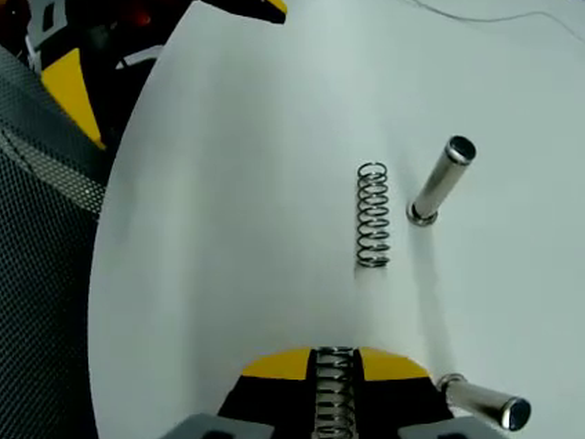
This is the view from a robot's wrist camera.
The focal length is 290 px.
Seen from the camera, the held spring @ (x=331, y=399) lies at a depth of 11 centimeters.
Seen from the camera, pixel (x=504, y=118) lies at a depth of 16 centimeters.
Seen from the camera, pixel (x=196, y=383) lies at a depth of 12 centimeters.
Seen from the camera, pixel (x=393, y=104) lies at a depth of 17 centimeters.
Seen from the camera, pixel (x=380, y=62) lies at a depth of 19 centimeters.
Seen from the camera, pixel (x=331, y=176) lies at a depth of 16 centimeters.
